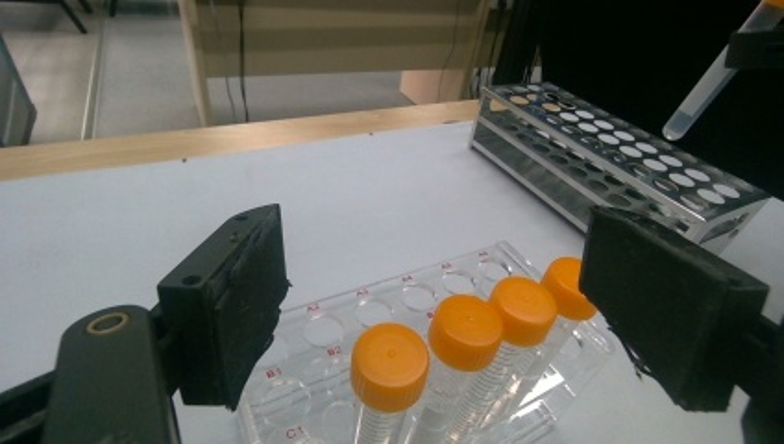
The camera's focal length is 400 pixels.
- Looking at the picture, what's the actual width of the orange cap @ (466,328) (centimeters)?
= 1.9
